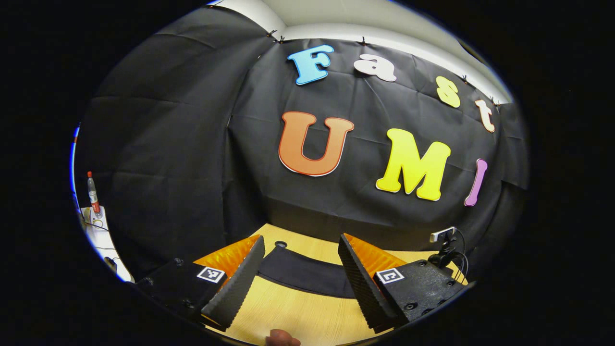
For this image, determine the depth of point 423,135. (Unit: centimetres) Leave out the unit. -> 50.5
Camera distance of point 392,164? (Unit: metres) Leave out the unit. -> 0.545
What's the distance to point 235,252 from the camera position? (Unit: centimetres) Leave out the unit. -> 9.9
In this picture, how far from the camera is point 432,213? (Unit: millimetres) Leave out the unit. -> 516
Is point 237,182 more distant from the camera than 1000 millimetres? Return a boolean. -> False
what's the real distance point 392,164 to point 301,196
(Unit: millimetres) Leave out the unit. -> 406
